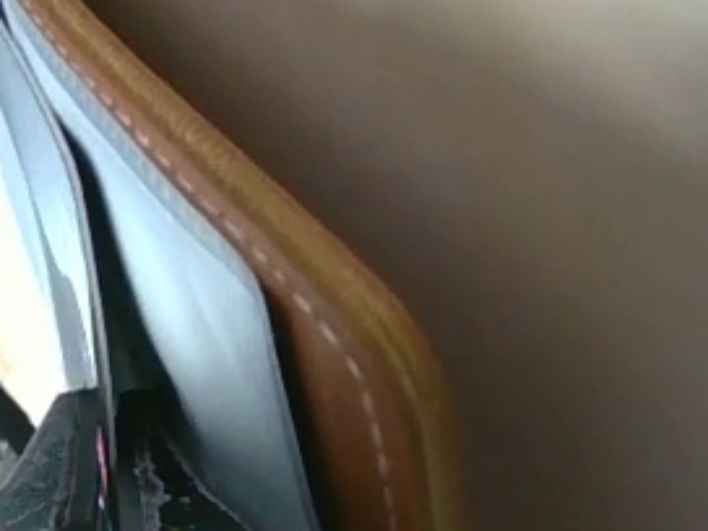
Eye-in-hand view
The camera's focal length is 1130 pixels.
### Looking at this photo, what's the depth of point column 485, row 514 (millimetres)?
That's 99mm.

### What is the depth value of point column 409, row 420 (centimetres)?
Its depth is about 7.6cm.

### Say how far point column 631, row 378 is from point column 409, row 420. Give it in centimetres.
I'd say 1.4cm.

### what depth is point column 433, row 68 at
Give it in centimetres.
Around 7.6cm.

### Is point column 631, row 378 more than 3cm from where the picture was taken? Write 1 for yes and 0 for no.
1

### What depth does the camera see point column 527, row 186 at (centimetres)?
It's about 7.4cm away.

